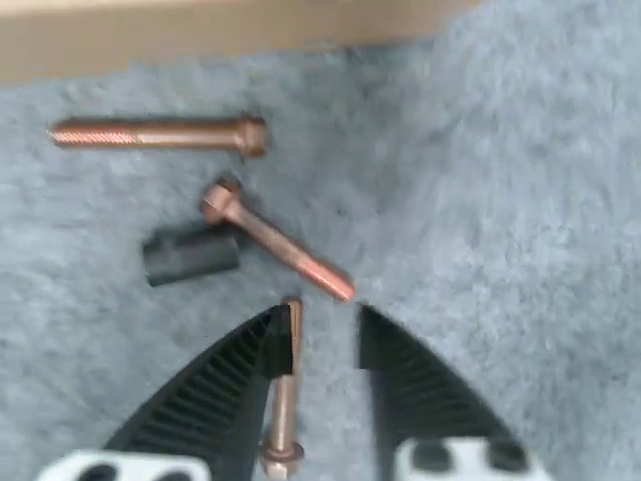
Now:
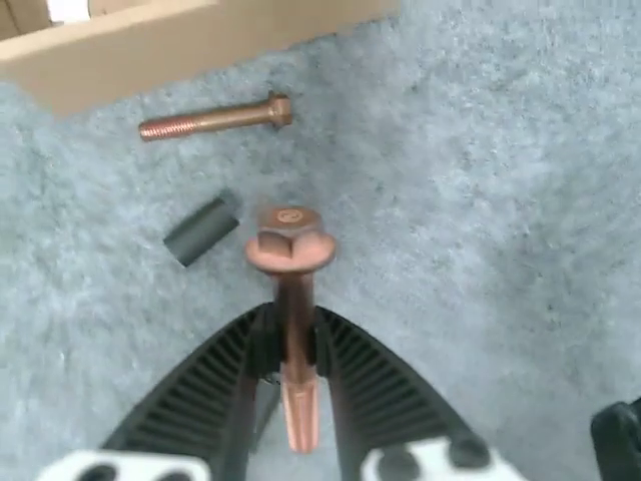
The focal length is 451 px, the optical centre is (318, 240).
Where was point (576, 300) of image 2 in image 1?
[560, 414]
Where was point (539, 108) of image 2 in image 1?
[579, 187]
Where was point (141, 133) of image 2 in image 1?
[52, 136]
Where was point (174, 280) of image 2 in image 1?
[74, 332]
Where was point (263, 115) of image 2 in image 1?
[227, 141]
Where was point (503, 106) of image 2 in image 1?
[537, 176]
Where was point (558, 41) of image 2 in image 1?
[620, 108]
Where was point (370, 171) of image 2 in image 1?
[355, 231]
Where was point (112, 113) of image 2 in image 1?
[21, 100]
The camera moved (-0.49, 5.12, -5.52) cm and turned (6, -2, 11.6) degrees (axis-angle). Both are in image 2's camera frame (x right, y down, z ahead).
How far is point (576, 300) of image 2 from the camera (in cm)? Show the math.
Match in image 1: (560, 414)
Lens distortion: small
Corrected for the turn = (560, 414) rotated by (-6, 2, -11.6) degrees = (629, 416)
Shift in y = 416 - 300 = 116 px
Pixels from centre = 416 - 240 = 176 px
Depth = (focal length × move down - pixels from centre × move ahead) / shift = (451 × 5.12 - 176 × (-5.52)) / 116 = (2309.12 - (-971.52)) / 116 = 3280.64 / 116 = 28.3 cm
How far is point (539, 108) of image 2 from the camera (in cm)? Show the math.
Match in image 1: (579, 187)
Lens distortion: small
Corrected for the turn = (579, 187) rotated by (-6, 2, -11.6) degrees = (585, 180)
Shift in y = 180 - 108 = 72 px
Pixels from centre = 180 - 240 = -60 px
Depth = (focal length × move down - pixels from centre × move ahead) / shift = (451 × 5.12 - (-60) × (-5.52)) / 72 = (2309.12 - 331.2) / 72 = 1977.92 / 72 = 27.5 cm
